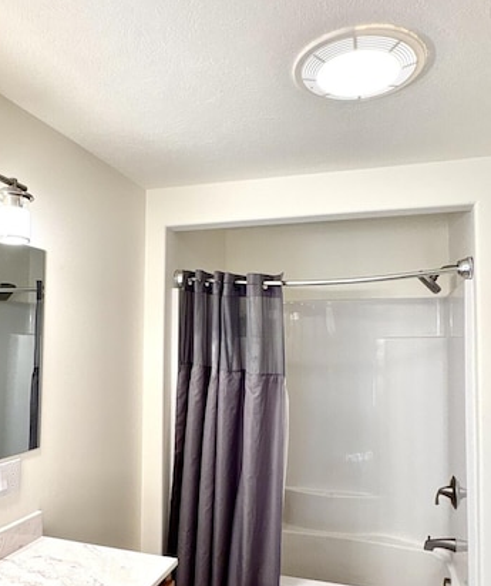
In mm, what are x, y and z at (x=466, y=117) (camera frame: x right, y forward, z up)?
(769, 1816, 578)

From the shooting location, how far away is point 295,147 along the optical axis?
6.70ft

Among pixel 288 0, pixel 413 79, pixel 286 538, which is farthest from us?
pixel 286 538

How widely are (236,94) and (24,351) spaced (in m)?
1.10

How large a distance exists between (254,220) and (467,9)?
3.95 feet

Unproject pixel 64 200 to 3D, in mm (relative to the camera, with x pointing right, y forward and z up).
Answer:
(-699, 1889, 329)

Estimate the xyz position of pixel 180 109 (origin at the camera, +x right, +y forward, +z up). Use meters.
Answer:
(-0.23, 1.77, 0.60)

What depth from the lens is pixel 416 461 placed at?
8.83ft

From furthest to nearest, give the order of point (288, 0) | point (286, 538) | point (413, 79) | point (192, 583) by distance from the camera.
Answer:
point (286, 538), point (192, 583), point (413, 79), point (288, 0)

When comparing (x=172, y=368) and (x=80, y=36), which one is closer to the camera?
(x=80, y=36)

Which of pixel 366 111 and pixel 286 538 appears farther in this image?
pixel 286 538

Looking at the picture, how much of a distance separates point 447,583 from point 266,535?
1.02m

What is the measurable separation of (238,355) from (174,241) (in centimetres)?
72

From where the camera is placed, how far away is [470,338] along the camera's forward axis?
201 cm

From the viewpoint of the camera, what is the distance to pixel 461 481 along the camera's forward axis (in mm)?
2163

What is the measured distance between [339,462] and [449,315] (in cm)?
110

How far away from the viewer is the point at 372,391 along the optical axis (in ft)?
9.42

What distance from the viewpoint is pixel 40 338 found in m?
1.65

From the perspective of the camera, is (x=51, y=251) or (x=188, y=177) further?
(x=188, y=177)

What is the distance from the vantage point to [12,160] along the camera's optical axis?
5.45 feet

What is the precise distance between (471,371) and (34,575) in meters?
1.81

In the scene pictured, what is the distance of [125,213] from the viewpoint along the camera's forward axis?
7.58 ft

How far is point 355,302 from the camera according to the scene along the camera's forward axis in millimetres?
2959
